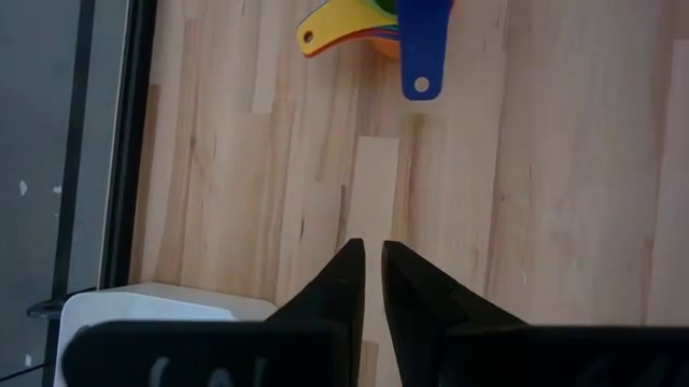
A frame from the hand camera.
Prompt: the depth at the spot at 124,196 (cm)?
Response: 39.4 cm

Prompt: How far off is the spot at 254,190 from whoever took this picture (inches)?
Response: 14.9 in

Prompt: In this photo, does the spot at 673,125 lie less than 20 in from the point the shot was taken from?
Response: yes

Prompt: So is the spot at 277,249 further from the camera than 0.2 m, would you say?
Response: yes

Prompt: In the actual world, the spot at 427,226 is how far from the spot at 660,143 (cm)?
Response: 21.8 cm

